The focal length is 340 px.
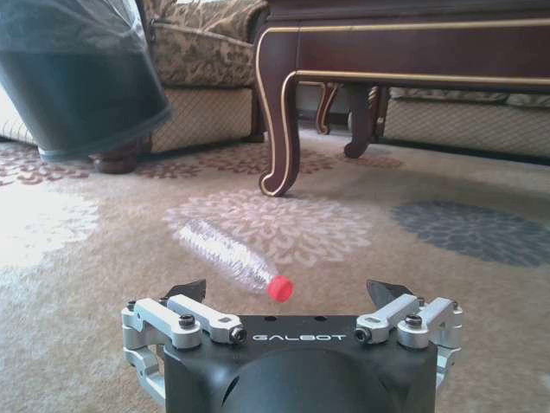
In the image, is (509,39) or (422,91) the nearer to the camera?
(509,39)

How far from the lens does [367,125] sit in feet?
4.75

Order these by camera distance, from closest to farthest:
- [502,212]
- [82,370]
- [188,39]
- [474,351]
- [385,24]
[82,370] → [474,351] → [385,24] → [502,212] → [188,39]

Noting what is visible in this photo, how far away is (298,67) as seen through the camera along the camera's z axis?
0.79 meters

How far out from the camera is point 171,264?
1.796ft

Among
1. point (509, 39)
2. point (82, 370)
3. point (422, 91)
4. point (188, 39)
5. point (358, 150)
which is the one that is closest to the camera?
point (82, 370)

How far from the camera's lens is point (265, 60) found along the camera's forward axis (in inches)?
32.35

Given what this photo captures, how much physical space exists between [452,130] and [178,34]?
1.38m

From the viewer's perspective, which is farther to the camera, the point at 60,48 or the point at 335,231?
the point at 335,231

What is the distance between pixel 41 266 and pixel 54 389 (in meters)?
0.27

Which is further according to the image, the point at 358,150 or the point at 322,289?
the point at 358,150

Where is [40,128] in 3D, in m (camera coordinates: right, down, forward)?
(-0.334, -0.111, 0.474)

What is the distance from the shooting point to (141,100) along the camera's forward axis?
1.659ft

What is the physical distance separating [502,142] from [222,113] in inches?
52.39

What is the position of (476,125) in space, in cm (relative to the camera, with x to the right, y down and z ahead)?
(98.8, -39.8, 165.7)

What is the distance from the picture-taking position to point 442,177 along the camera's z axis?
1.26 meters

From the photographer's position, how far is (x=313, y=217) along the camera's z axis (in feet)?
2.57

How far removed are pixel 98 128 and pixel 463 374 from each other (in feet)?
1.81

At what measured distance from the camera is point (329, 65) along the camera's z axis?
752 millimetres

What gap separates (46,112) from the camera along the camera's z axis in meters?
0.46

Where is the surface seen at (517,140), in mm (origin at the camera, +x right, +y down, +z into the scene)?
(1145, -311, 1598)

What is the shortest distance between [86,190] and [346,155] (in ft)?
3.40

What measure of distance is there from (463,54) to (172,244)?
642 mm
